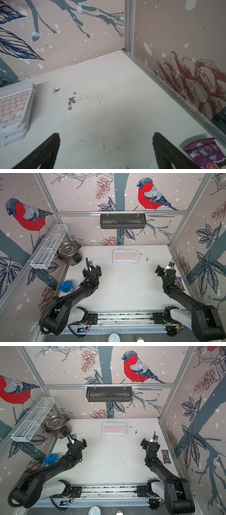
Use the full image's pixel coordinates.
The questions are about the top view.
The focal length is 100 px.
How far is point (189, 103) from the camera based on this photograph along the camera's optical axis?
0.324 m

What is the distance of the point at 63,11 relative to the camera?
0.362 meters

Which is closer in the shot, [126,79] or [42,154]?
[42,154]

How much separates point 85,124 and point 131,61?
1.044 ft

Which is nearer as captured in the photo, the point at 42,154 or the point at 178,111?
the point at 42,154

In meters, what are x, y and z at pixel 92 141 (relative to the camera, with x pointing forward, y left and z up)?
(0.224, 0.049, -0.127)

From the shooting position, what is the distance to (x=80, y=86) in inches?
14.20

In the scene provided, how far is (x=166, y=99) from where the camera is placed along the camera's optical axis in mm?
293

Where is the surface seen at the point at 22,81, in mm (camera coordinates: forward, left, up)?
(401, 410, 12)

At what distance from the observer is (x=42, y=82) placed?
39.0 centimetres

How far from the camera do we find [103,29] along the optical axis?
46.0 cm

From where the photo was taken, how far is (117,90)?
1.095 feet

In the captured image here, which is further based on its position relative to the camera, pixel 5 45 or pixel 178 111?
pixel 5 45

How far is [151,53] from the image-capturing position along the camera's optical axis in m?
0.413

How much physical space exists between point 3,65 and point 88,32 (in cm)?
39.3

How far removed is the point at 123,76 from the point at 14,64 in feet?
1.588

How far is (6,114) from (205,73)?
0.531m
